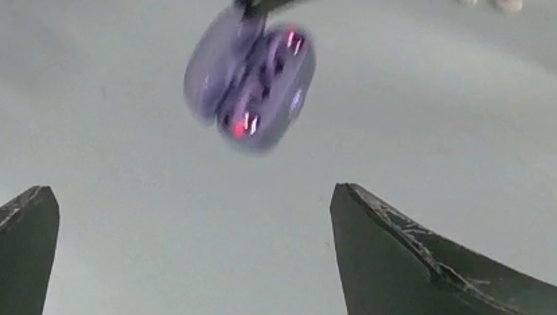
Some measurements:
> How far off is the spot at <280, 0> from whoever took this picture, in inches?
approx. 10.0 inches
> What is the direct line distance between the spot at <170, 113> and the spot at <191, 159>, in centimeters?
approx. 4.8 centimeters
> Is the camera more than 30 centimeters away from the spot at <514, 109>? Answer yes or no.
yes
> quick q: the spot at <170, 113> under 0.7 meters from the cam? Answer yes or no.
yes
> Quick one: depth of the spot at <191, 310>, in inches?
approx. 17.5 inches
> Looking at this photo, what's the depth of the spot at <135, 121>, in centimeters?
approx. 49.9 centimeters
